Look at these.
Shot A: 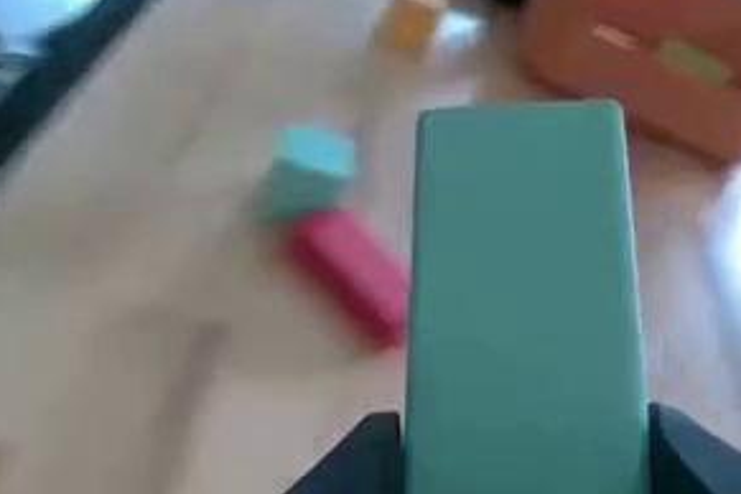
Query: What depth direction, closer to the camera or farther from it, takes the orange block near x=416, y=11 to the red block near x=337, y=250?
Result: closer
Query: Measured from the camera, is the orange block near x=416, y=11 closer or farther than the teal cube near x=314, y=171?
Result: farther
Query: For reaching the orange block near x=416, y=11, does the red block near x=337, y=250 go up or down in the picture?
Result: up
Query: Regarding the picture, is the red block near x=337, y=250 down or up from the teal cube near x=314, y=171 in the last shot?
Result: down
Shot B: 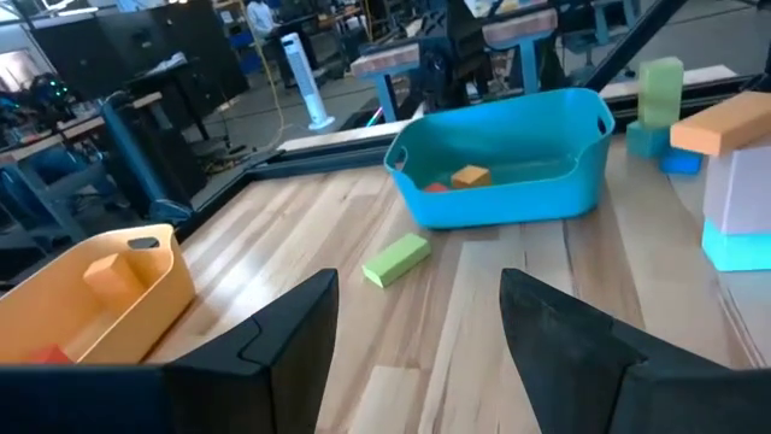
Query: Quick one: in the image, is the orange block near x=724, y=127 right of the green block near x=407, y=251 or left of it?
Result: right
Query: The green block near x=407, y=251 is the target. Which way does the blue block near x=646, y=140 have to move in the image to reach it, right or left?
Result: left
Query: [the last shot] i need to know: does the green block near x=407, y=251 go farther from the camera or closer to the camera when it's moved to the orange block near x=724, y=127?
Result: closer
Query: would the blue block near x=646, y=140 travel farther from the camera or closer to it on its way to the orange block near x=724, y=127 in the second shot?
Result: closer
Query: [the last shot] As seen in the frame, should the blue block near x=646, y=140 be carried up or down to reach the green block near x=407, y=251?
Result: down
